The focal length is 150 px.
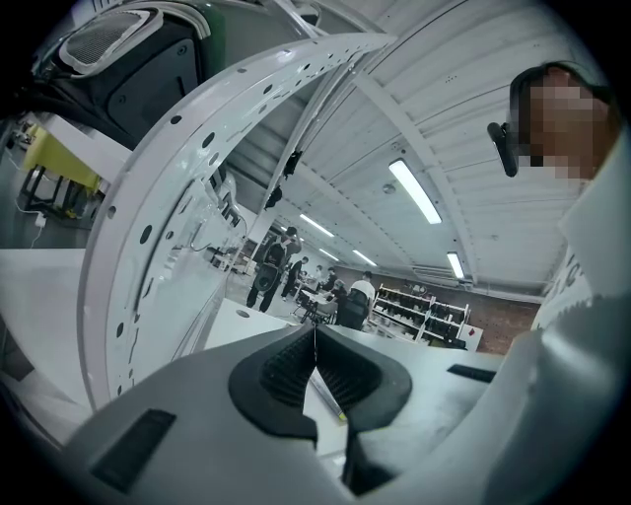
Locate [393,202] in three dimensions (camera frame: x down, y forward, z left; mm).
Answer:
(-898, 2442, -1467)

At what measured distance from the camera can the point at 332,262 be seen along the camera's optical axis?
474.4 cm

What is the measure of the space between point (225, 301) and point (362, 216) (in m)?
3.229

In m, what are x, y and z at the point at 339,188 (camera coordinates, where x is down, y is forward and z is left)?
(-1.279, 2.854, -0.538)

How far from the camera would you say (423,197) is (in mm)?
1576

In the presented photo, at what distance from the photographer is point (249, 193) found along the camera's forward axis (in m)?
1.171

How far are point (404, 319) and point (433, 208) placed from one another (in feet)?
10.737

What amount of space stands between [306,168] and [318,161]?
35.0 cm

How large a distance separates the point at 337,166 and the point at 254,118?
8.602ft

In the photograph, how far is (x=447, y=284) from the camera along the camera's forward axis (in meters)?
3.283

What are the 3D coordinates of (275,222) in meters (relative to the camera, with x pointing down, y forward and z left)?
(-0.881, 4.301, 1.109)

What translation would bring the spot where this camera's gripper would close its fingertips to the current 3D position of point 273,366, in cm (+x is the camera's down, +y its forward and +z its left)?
(0.4, -4.7, 2.8)

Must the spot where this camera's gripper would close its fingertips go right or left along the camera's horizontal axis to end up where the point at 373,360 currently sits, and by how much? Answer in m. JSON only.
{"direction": "right", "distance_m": 0.022}

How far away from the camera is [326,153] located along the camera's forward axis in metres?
2.124

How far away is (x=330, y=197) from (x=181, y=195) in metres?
3.133

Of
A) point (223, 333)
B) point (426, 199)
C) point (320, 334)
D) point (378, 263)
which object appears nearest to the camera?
point (320, 334)

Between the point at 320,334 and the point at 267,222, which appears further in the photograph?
the point at 267,222

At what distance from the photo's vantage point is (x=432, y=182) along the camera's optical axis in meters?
1.632

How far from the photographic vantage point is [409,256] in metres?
4.016

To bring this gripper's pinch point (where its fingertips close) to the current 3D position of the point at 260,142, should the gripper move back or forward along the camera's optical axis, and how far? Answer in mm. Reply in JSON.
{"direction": "forward", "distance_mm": 451}

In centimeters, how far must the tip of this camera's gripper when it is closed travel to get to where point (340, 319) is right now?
185.3

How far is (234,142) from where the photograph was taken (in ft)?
0.295

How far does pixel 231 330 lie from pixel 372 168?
2.482 meters

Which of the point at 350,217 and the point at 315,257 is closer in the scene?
the point at 350,217

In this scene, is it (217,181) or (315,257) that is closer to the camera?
(217,181)

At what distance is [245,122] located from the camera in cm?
8.4

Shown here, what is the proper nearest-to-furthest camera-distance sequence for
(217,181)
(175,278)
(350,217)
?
(217,181), (175,278), (350,217)
